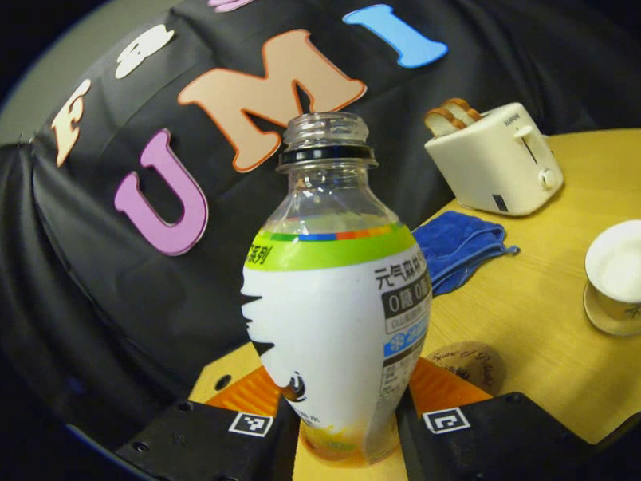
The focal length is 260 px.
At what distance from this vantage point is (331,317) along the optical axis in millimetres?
63

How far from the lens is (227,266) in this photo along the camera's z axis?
643 millimetres

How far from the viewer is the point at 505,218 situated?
34.3cm

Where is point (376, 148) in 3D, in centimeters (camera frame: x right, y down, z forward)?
(12.9, -24.8, 55.9)

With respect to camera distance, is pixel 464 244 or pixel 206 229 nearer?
pixel 464 244

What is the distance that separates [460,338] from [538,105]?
31.56 inches

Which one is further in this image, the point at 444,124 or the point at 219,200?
the point at 219,200

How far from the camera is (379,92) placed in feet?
1.682

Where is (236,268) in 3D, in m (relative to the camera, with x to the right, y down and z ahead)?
(-0.223, 0.083, 0.645)

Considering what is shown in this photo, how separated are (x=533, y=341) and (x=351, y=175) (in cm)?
21.6

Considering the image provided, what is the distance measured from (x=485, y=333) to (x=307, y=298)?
0.731 ft

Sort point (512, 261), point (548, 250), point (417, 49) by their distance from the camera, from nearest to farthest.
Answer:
point (548, 250)
point (512, 261)
point (417, 49)

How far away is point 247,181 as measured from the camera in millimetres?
570

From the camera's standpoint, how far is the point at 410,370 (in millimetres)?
76

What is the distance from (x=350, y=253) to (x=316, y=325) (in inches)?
0.93

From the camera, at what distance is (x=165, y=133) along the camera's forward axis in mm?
513

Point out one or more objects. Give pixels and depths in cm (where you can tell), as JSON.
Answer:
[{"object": "brown coaster", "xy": [472, 364], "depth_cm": 17.0}, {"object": "white teacup", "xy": [634, 269]}]

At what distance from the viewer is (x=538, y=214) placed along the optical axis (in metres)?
0.283
